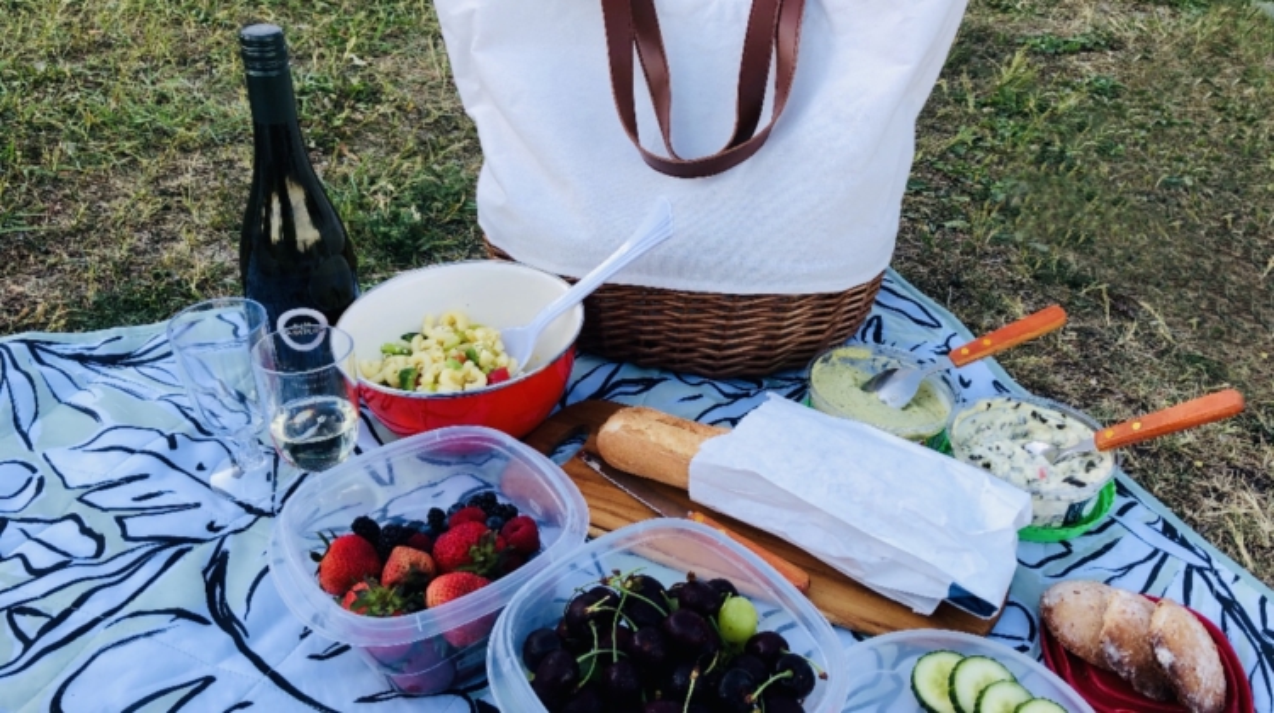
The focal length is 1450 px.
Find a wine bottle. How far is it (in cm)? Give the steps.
Position in the image: (287, 197)
Edge pixels: (257, 24), (328, 323)
Apparent size = √((328 - 257)² + (323 - 24)²) = 307 px
Actual size ≈ 26.2 cm
Depth = focal length × actual size / apparent size = 1450 × 26.2 / 307 = 123.7 cm
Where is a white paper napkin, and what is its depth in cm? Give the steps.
Position in the image: (867, 503)
Edge pixels: (700, 449), (1016, 557)
Apparent size = √((1016 - 700)² + (557 - 449)²) = 334 px
Actual size ≈ 25.0 cm
Depth = focal length × actual size / apparent size = 1450 × 25.0 / 334 = 108.5 cm
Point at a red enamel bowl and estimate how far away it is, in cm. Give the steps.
Position in the image: (481, 308)
Edge pixels: (337, 325), (573, 347)
Apparent size = √((573 - 337)² + (347 - 325)²) = 237 px
Actual size ≈ 20.4 cm
Depth = focal length × actual size / apparent size = 1450 × 20.4 / 237 = 124.8 cm
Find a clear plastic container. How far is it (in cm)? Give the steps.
Position in the image: (403, 501)
Edge pixels: (298, 617), (559, 471)
Apparent size = √((559 - 298)² + (617 - 471)²) = 299 px
Actual size ≈ 21.5 cm
Depth = focal length × actual size / apparent size = 1450 × 21.5 / 299 = 104.3 cm
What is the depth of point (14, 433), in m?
1.22
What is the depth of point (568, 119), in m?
1.22
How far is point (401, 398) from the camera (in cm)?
113.8
